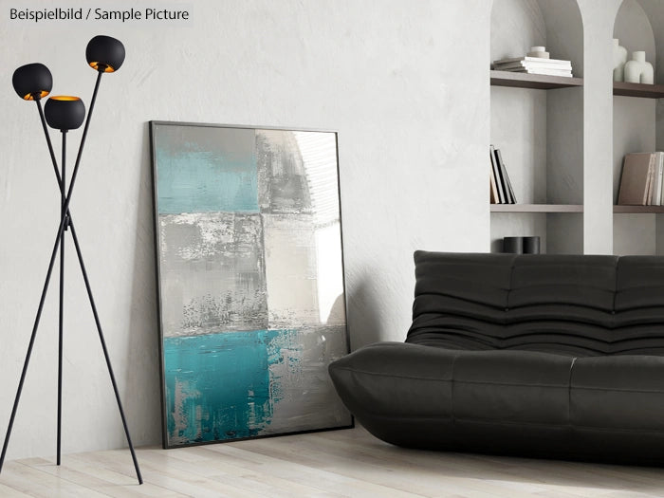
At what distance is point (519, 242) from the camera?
5973 millimetres

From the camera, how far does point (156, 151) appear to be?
4.52m

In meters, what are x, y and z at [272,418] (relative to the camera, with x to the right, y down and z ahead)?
(-0.27, 0.79, 4.77)

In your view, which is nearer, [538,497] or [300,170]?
[538,497]

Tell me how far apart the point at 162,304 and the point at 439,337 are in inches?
50.1

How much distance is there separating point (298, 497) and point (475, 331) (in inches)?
58.4

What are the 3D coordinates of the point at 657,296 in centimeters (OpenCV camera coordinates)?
(138, 20, 437)

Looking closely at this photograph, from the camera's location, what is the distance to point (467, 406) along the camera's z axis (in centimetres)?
406

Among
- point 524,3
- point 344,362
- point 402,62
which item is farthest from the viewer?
point 524,3

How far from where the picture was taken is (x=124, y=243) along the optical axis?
14.8 feet

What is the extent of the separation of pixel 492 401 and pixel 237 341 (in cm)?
126

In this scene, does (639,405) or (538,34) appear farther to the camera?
(538,34)

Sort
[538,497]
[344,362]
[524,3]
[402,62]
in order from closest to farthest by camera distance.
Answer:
[538,497] → [344,362] → [402,62] → [524,3]

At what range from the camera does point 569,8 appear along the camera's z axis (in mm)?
6133

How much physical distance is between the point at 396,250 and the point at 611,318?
127 cm

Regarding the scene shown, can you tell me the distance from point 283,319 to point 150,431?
79 cm

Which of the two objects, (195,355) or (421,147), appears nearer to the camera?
(195,355)

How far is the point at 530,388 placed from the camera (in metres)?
3.96

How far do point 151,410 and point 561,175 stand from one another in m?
3.04

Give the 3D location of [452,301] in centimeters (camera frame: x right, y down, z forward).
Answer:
(56, 24, 478)

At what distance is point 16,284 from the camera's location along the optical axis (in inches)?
167

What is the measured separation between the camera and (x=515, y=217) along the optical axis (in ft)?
20.4

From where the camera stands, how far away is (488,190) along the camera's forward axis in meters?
5.68
